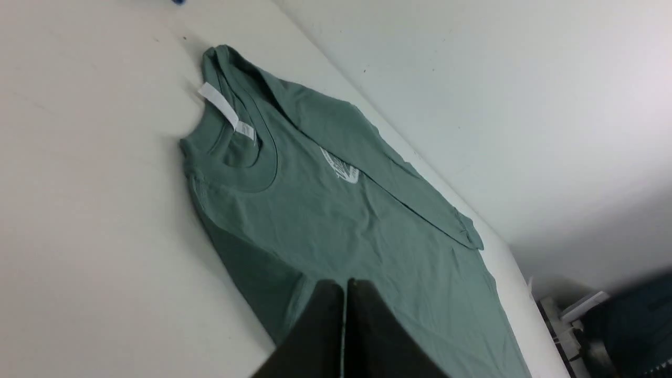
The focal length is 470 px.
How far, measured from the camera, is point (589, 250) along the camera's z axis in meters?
1.204

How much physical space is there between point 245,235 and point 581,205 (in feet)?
3.164

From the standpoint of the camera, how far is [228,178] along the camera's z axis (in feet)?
1.265

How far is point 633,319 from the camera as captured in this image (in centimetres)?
115.9

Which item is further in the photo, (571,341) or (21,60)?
(571,341)

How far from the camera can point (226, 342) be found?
311 mm

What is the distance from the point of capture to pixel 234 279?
1.121ft

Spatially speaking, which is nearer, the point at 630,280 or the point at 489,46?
the point at 489,46

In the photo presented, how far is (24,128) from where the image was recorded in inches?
10.64

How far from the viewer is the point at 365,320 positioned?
9.4cm

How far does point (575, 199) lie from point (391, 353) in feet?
3.707

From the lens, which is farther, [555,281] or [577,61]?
[555,281]

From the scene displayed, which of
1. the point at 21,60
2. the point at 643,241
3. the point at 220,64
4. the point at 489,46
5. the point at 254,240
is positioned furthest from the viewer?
the point at 643,241

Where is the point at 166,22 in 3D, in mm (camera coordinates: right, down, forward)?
(-166, -167, 460)

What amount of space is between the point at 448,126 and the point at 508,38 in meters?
0.204

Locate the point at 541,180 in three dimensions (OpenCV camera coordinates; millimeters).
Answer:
(445, -31, 1043)

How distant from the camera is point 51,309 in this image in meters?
0.231

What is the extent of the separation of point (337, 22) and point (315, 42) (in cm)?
5.4

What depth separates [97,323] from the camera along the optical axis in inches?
9.69

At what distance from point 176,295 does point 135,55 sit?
0.694 ft

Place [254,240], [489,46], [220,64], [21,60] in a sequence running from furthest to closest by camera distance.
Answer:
[489,46] > [220,64] > [254,240] > [21,60]

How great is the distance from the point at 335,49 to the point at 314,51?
4.7 cm

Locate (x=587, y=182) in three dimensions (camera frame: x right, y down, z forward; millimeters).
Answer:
(543, -27, 1038)
